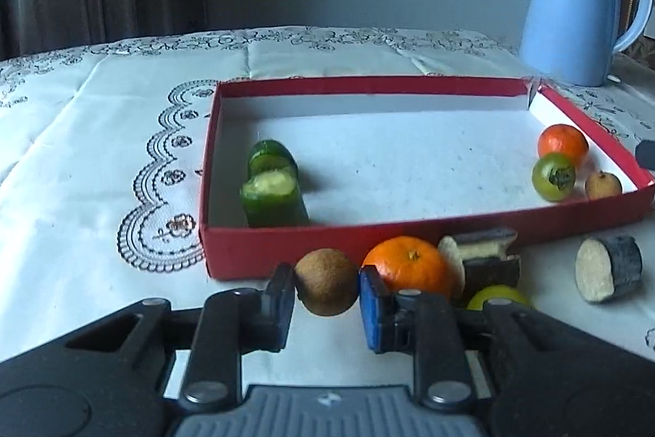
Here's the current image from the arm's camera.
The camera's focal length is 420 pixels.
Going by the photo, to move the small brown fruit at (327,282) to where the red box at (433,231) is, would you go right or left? right
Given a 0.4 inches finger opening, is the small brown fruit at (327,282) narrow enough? no
